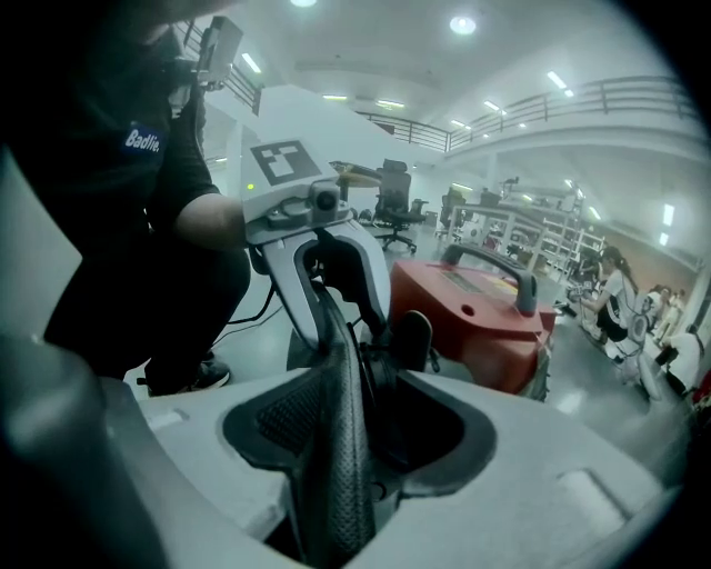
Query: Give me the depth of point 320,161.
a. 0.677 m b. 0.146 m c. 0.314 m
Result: b
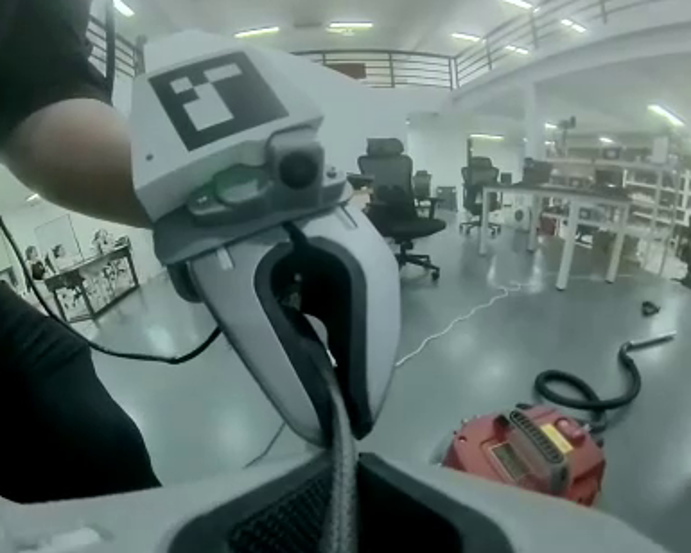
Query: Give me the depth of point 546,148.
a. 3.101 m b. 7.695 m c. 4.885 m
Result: a
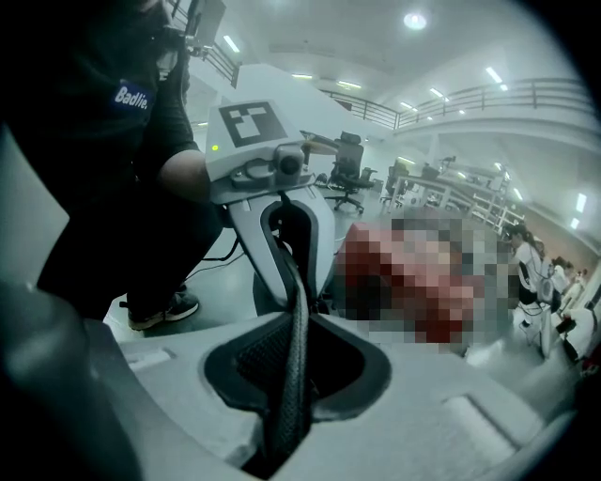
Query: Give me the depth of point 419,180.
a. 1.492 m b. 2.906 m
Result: a
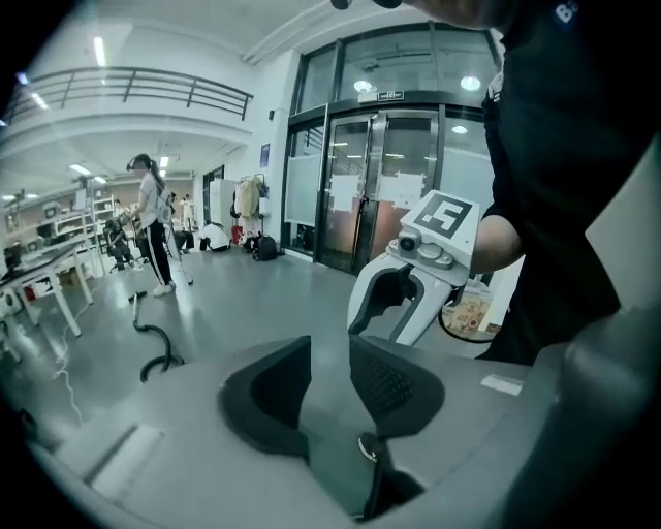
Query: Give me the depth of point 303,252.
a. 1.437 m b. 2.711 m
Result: b
